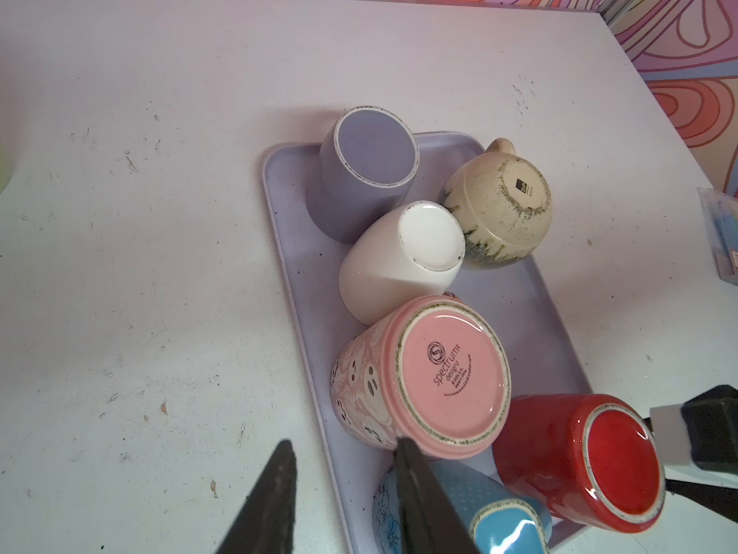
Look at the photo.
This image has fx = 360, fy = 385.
Query: If only the right half of the picture were kept, would the red mug be cropped out?
Result: No
Query: Which direction, right or left, do you sweep the red mug to get it closer to the gripper, as the camera sees it?
Result: Left
